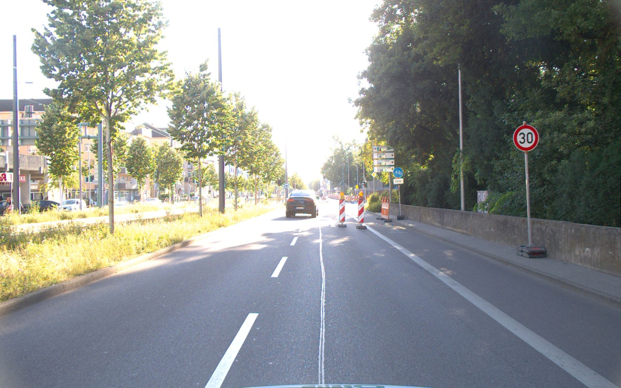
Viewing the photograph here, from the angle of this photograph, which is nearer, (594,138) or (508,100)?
(594,138)

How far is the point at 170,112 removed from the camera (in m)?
23.1

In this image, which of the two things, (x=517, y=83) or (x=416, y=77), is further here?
(x=416, y=77)

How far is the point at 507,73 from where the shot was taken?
51.4 feet

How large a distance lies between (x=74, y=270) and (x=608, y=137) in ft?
40.8

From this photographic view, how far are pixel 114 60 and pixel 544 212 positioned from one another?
12.1 m

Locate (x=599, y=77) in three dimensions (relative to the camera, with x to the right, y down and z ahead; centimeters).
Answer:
(709, -270, 1303)

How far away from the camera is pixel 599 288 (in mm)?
8133

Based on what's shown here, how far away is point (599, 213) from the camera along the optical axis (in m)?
11.2

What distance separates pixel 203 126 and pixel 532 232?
47.7ft

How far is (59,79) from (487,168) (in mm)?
13589

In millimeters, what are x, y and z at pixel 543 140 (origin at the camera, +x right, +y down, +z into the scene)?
(5985, -1270, 13684)

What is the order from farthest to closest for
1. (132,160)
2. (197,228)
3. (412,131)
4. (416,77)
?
(132,160)
(412,131)
(416,77)
(197,228)

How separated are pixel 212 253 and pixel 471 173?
13637 mm

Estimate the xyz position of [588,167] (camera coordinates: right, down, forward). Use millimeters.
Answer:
(6187, -510, 11855)

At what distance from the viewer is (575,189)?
39.2ft

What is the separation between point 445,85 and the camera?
2395cm

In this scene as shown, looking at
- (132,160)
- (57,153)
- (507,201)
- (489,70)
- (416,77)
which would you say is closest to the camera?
(507,201)

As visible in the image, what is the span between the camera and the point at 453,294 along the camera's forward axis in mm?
8191

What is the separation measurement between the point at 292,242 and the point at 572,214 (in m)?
8.14

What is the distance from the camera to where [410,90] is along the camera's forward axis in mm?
23822

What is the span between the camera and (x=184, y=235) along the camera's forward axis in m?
16.7
